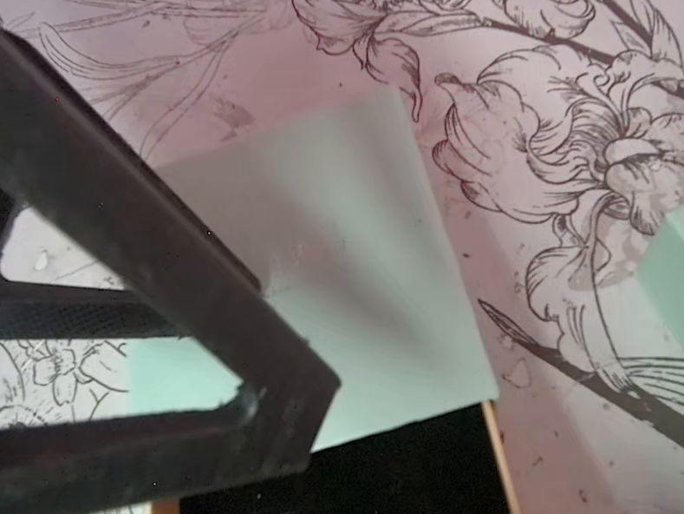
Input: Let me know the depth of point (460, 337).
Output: 13.9 cm
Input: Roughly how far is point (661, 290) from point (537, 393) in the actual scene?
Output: 4.3 cm
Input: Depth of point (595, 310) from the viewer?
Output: 17.0 cm
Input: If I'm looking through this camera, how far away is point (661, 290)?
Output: 15.9 cm
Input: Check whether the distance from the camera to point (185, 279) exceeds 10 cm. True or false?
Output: False
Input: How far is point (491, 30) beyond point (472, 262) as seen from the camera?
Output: 3.1 cm
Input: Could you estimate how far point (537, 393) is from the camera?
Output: 16.5 cm
